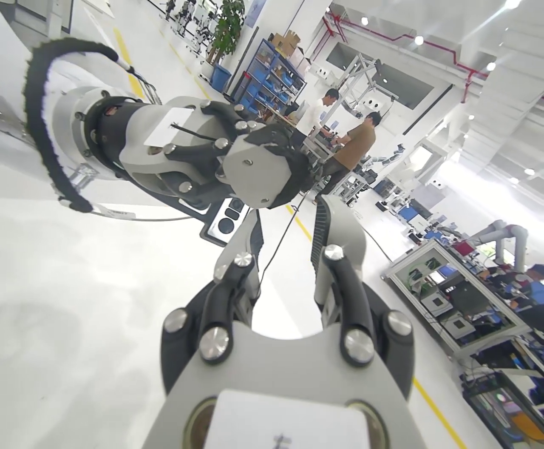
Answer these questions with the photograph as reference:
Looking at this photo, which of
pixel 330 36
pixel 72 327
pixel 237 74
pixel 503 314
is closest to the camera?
pixel 72 327

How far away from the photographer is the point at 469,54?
3917mm

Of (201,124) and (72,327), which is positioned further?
(72,327)

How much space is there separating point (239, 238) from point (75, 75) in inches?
7.57

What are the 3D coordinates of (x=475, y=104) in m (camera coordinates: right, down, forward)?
(4.346, -2.434, 4.387)

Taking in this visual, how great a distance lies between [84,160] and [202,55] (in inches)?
258.15

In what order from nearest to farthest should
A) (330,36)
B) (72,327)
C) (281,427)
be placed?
(281,427), (72,327), (330,36)

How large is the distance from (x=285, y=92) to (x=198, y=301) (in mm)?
5526

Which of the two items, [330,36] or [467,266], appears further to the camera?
[330,36]

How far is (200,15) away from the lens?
486.1cm

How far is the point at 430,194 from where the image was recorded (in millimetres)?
5769

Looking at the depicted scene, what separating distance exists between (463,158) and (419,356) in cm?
603.6

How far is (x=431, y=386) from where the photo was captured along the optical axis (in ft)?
5.737

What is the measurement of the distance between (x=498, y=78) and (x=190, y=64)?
21.236 feet

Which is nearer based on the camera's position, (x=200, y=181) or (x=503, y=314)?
(x=200, y=181)

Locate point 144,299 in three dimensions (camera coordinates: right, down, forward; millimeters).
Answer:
(-254, 159, 334)

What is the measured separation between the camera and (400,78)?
5.443 meters

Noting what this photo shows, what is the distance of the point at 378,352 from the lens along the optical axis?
0.061 m

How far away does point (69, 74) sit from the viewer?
146 mm

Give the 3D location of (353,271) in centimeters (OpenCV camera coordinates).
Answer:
(2.7, 2.6, 7.9)

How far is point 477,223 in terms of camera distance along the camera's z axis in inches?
191.09

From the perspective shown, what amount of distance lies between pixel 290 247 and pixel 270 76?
4.412m

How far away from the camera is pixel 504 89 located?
3.545m
